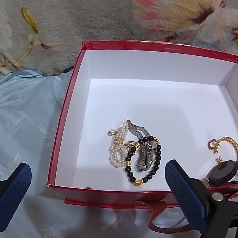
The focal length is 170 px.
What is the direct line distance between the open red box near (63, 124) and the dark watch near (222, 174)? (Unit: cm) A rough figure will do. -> 23 cm.
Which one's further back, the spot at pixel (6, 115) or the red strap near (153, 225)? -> The spot at pixel (6, 115).
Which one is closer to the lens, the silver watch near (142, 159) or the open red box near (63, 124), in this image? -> The open red box.
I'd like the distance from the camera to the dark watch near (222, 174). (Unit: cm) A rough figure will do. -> 20 cm.
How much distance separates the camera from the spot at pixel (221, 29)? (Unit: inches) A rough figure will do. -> 11 in.
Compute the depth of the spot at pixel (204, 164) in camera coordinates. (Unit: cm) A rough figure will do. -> 24 cm.
